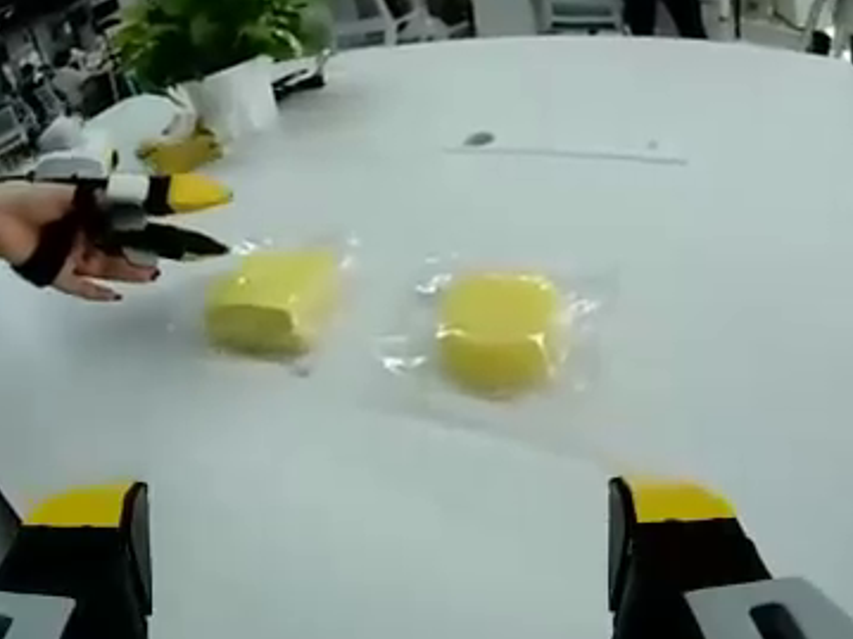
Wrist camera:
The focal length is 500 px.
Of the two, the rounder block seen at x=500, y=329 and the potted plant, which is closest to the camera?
The rounder block.

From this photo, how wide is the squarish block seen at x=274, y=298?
4.0 in.

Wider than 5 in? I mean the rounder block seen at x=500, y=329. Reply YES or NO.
NO.

